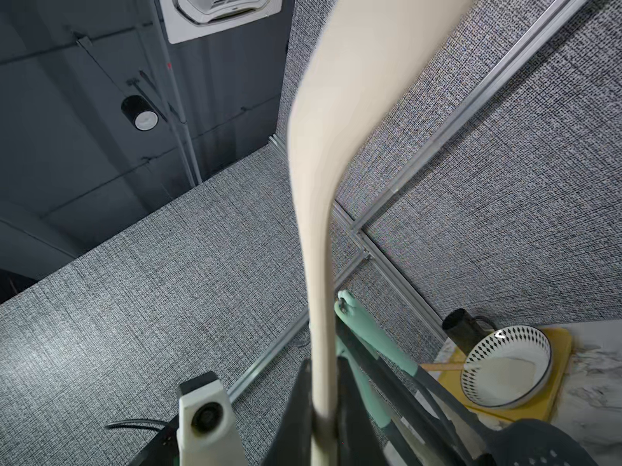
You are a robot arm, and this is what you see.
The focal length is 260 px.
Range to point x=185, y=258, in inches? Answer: 33.9 in, roughly.
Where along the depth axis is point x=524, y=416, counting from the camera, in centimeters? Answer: Somewhere near 47.4 cm.
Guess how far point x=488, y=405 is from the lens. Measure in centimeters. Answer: I'd estimate 53.4 cm.
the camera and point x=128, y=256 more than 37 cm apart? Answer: yes
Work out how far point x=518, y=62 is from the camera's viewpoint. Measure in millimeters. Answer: It's 365 mm away.
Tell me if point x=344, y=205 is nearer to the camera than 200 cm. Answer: yes
